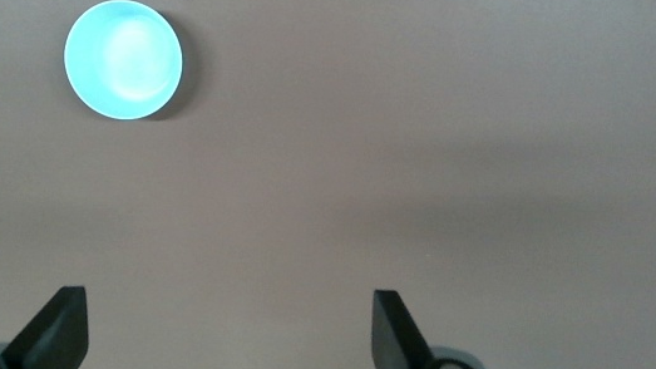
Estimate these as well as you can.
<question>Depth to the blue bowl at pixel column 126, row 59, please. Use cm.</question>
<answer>Depth: 52.4 centimeters.</answer>
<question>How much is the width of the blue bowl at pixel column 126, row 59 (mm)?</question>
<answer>About 117 millimeters, judging by the image.</answer>
